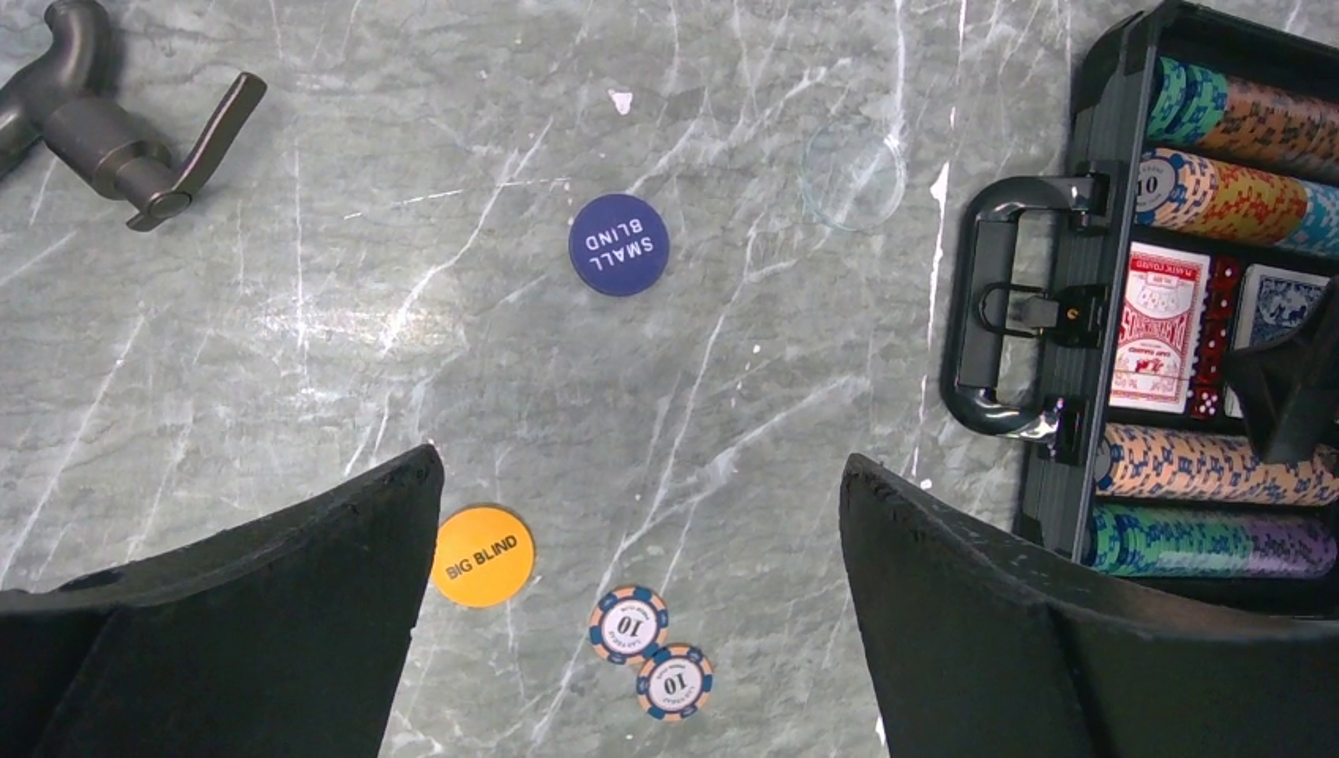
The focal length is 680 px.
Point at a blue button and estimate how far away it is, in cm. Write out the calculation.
Position in the image: (621, 237)
Opposite edges: (618, 195), (618, 296)
Size in the image = 296 - 195 = 101 px
Physical size: about 4.7 cm
Depth = focal length * physical size / size in the image = 680 * 4.7 / 101 = 31.6 cm
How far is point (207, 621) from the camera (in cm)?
7.3
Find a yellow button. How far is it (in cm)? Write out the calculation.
Position in the image: (485, 545)
Opposite edges: (476, 607), (493, 506)
Size in the image = sqrt((493 - 476)^2 + (607 - 506)^2) = 102 px
Physical size: about 4.9 cm
Depth = focal length * physical size / size in the image = 680 * 4.9 / 102 = 32.7 cm
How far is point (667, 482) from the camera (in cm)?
34.2
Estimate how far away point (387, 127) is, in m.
0.296
